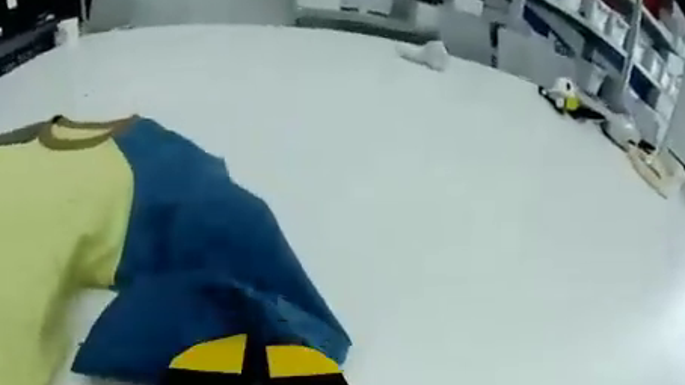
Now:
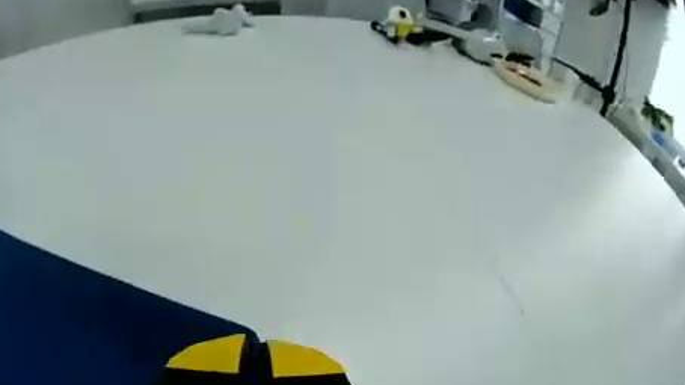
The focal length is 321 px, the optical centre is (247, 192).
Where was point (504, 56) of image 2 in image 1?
[636, 143]
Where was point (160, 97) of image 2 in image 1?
[422, 118]
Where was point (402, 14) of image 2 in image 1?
[567, 86]
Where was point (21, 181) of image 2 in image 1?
[325, 161]
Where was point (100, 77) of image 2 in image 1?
[341, 77]
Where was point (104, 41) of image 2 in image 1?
[310, 39]
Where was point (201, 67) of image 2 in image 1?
[436, 97]
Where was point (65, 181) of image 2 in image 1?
[382, 176]
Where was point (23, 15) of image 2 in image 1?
out of view
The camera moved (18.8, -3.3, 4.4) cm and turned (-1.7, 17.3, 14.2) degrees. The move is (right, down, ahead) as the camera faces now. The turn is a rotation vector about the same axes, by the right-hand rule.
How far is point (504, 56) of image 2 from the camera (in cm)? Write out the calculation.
Match in image 1: (636, 143)
Lens distortion: too large to triangulate
Depth ~ 63.2 cm
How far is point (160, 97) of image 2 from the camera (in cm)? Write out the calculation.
Match in image 1: (422, 118)
Lens distortion: too large to triangulate
Depth ~ 37.6 cm
